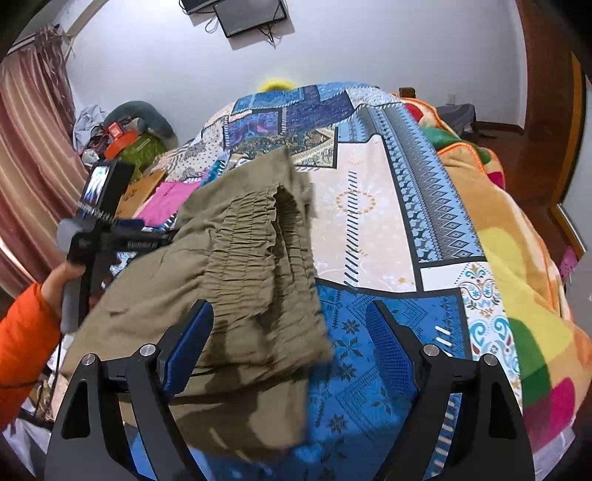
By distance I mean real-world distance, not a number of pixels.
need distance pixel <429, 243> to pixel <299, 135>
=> About 32.0 cm.
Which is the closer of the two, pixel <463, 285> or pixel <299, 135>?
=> It looks like pixel <463, 285> is nearer.
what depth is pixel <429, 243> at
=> The camera is 21.4 cm from pixel <429, 243>.
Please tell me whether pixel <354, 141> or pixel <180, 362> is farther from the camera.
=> My answer is pixel <354, 141>.
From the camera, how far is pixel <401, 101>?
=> That's 40.9 cm.
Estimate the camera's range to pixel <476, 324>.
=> Maybe 13.7 cm.
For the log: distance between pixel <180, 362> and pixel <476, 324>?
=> It's about 21.1 cm.
